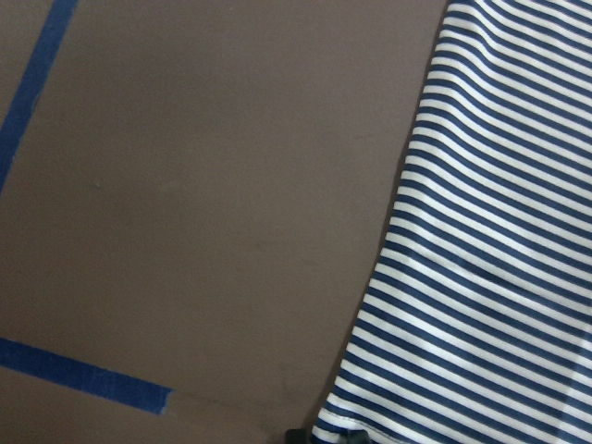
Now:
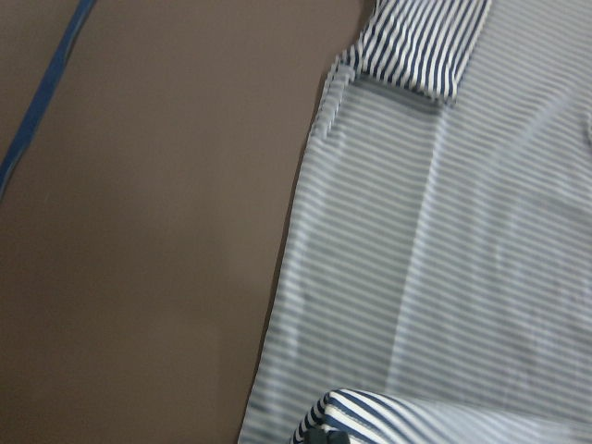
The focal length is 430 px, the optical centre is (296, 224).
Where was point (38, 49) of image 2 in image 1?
out of view
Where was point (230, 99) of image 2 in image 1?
out of view
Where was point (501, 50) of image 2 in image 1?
out of view
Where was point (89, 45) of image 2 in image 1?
out of view
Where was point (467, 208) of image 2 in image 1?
out of view
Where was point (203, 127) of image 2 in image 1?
out of view
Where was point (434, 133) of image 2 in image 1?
out of view
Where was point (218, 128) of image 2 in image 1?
out of view
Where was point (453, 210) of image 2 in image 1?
out of view
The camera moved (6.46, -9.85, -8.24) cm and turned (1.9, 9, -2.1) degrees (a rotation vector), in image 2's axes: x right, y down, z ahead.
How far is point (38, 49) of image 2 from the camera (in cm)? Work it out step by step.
Match in image 1: out of view, so can't triangulate
Depth: about 27.9 cm
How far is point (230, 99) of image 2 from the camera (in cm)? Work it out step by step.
Match in image 1: out of view, so can't triangulate
Depth: about 29.6 cm
